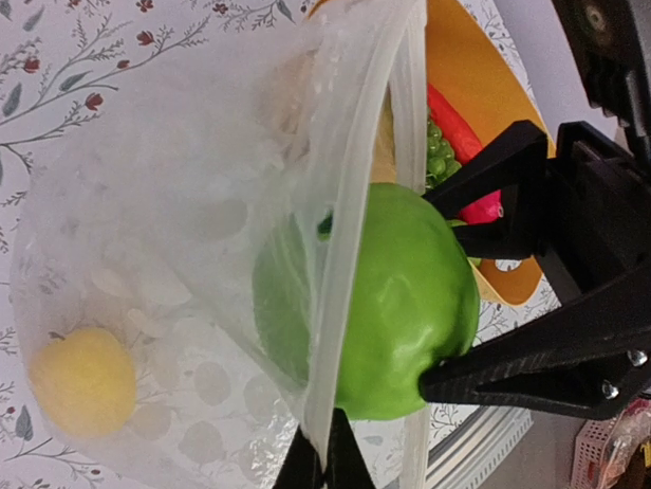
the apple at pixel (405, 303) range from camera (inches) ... 3.9
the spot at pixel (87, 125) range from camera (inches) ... 9.2
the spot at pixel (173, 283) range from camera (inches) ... 10.5
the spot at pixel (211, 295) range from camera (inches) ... 10.8
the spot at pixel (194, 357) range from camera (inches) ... 10.6
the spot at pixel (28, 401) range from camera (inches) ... 7.9
